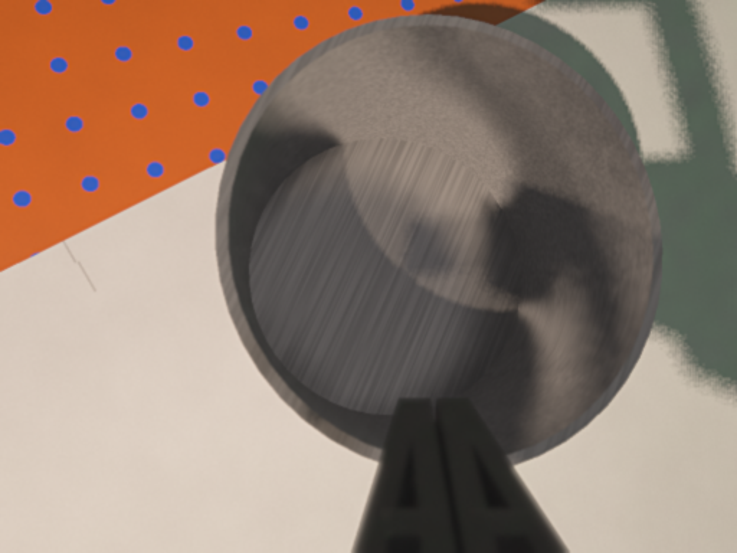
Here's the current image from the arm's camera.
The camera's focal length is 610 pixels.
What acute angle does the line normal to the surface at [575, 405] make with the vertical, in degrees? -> 88
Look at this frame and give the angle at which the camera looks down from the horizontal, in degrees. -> 76
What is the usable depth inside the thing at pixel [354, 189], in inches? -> 2.6
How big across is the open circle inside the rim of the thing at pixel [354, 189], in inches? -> 4.1
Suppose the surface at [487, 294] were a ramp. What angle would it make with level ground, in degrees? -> 0
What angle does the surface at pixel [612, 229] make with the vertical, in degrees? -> 3
